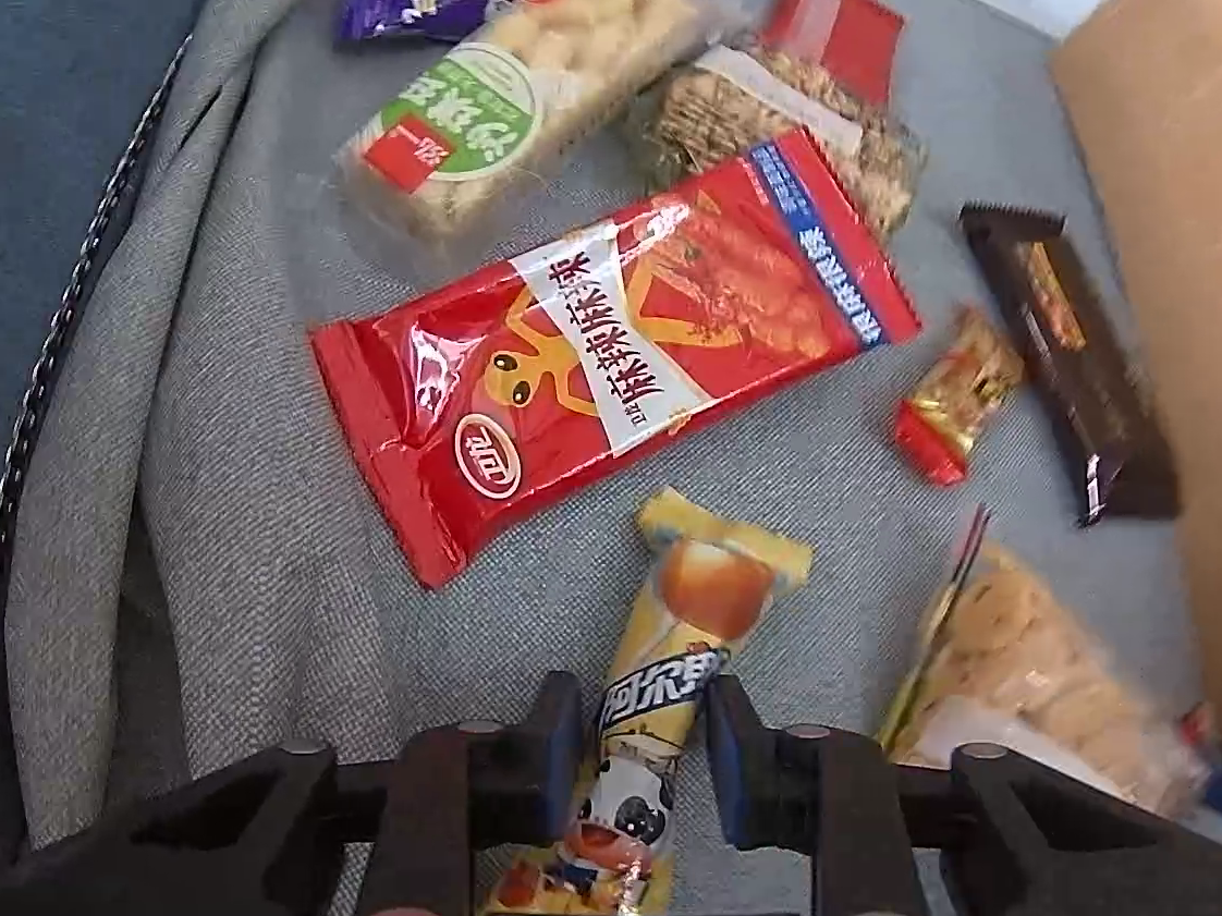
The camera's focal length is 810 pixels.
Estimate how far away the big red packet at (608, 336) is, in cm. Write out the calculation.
Physical span ≈ 5.5 cm
Opposite edges: (558, 240), (664, 442)
Apparent span = √((664 - 558)² + (442 - 240)²) = 228 px
Distance from the camera = focal length × physical span / apparent span = 810 × 5.5 / 228 = 19.5 cm
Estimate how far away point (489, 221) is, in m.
0.194
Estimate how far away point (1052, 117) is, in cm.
31.5
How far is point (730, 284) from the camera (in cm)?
19.3
